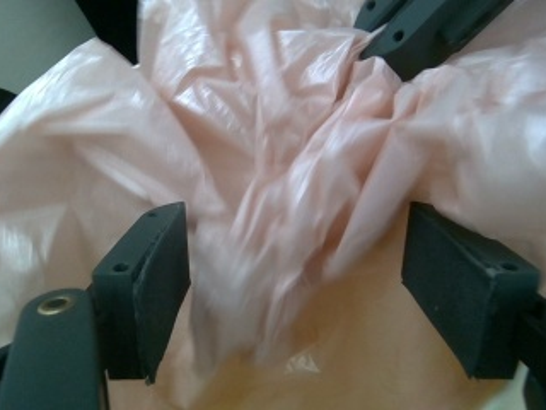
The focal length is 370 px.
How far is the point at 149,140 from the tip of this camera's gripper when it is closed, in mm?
53

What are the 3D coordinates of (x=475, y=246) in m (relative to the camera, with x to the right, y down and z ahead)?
(0.040, 0.008, 0.074)

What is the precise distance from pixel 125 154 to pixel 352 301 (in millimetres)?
84

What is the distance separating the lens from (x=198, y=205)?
10.7 centimetres

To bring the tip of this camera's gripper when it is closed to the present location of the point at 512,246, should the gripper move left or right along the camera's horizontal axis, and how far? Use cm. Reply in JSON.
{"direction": "right", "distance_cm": 4.6}

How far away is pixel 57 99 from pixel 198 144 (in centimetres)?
5.3

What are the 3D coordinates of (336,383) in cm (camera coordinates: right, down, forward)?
(1.9, 5.4, 11.2)

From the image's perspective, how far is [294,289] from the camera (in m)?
0.096

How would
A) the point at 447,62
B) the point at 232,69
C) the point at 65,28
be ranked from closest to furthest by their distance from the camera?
the point at 447,62
the point at 232,69
the point at 65,28

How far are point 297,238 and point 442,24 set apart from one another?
0.059 metres

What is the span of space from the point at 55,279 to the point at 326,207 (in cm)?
9.8

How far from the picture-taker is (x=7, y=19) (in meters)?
1.283

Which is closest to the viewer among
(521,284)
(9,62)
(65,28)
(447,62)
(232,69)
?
(521,284)

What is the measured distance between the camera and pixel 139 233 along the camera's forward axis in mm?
82

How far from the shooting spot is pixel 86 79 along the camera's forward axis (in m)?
0.128

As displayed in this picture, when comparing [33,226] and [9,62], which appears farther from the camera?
[9,62]

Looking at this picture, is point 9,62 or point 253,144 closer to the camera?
point 253,144

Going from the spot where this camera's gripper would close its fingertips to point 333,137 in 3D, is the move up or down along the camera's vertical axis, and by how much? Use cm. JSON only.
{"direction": "up", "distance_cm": 2.3}

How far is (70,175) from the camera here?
5.30 inches

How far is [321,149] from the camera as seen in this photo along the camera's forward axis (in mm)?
92

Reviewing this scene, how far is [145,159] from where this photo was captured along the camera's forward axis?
116 mm

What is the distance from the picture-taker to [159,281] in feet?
0.256

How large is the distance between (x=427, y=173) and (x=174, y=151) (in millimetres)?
72

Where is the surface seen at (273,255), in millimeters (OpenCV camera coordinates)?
(0, 13, 96)

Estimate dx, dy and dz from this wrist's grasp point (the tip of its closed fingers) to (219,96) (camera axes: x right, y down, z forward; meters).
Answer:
(-0.024, -0.041, 0.003)
